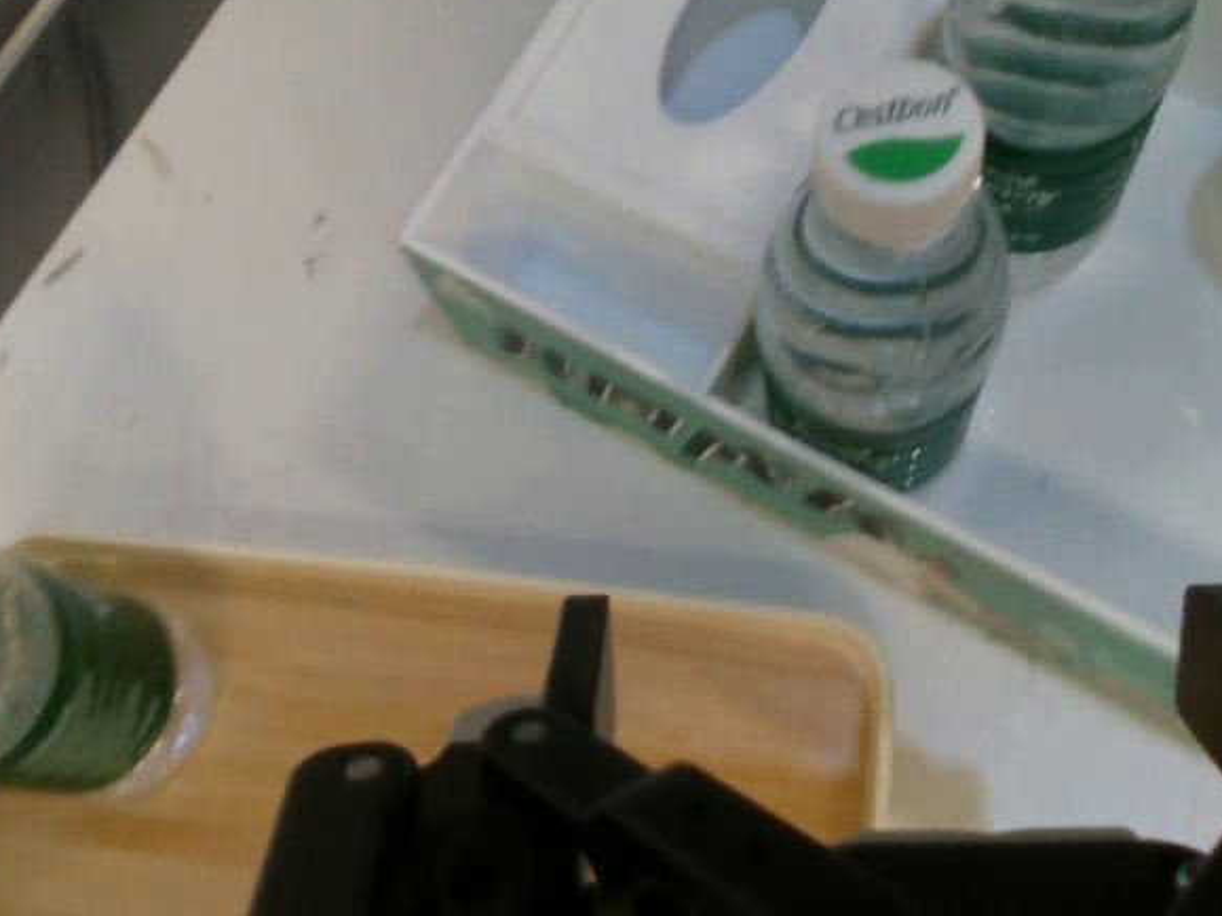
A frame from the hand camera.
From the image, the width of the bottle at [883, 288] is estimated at 5.8 centimetres.
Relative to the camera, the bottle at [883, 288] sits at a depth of 27.4 centimetres.
